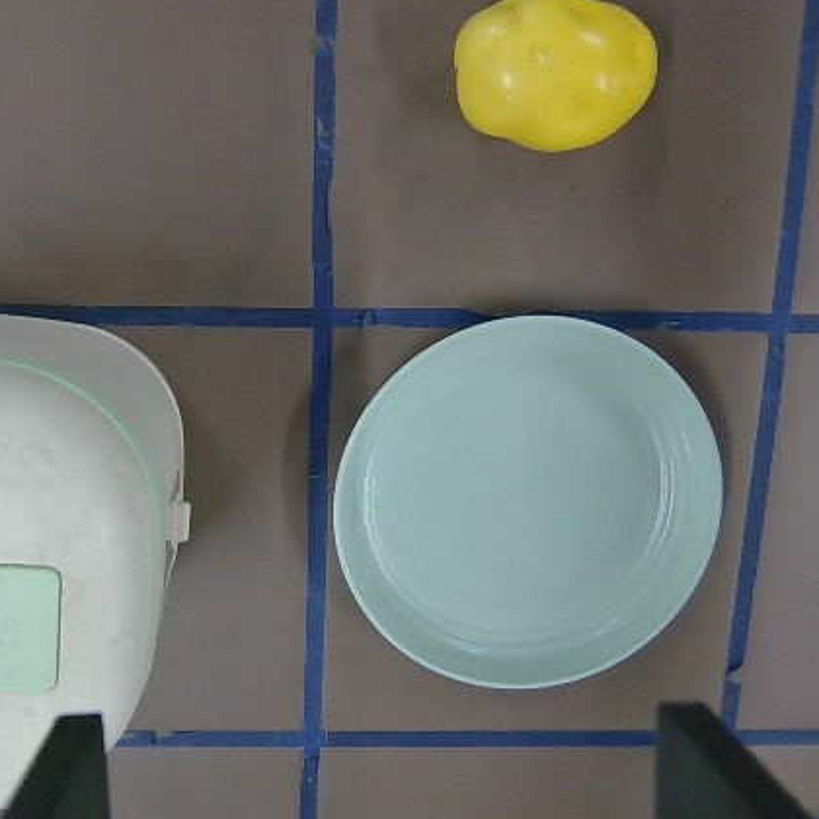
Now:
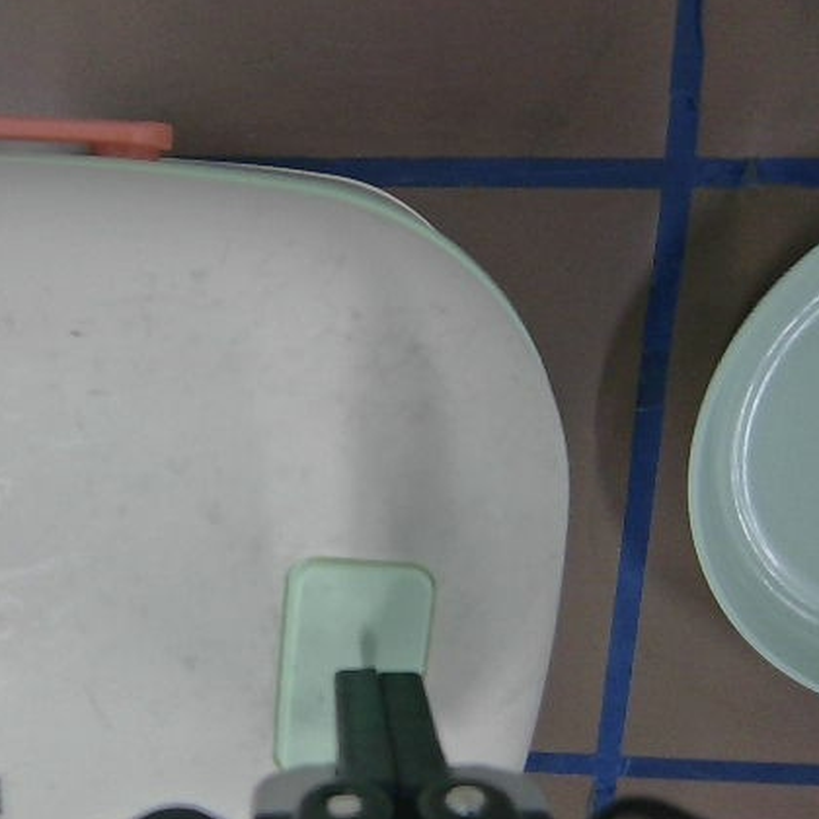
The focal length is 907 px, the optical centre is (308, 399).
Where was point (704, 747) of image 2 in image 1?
[380, 721]
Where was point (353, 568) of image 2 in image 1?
[15, 568]
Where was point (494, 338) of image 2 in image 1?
[91, 444]
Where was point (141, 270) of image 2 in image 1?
out of view
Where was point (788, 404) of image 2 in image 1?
[402, 471]
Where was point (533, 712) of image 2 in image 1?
[131, 651]
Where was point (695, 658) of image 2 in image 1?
[366, 653]
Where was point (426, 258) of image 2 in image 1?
[54, 403]
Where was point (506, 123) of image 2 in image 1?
[206, 284]
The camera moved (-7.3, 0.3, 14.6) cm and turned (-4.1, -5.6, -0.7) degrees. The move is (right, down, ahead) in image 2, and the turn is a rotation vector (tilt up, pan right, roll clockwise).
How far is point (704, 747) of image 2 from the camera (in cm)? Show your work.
Same point in image 1: (380, 721)
Lens distortion: small
Corrected for the turn = (380, 721) rotated by (4.1, 5.6, 0.7) degrees = (464, 654)
Shift in x = 464 − 704 = -240 px
Pixels from centre = 464 − 308 = 156 px
Depth = (focal length × move right − pixels from centre × move ahead) ÷ shift = (907 × (-7.3) − 156 × 14.6) ÷ (-240) = (-6621.1 − 2277.6) ÷ (-240) = -8898.7 ÷ (-240) = 37.1 cm
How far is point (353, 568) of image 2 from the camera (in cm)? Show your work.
Same point in image 1: (15, 568)
Lens distortion: small
Corrected for the turn = (15, 568) rotated by (4.1, 5.6, 0.7) degrees = (111, 495)
Shift in x = 111 − 353 = -242 px
Pixels from centre = 111 − 308 = -197 px
Depth = (focal length × move right − pixels from centre × move ahead) ÷ shift = (907 × (-7.3) − (-197) × 14.6) ÷ (-242) = (-6621.1 − (-2876.2)) ÷ (-242) = -3744.9 ÷ (-242) = 15.5 cm
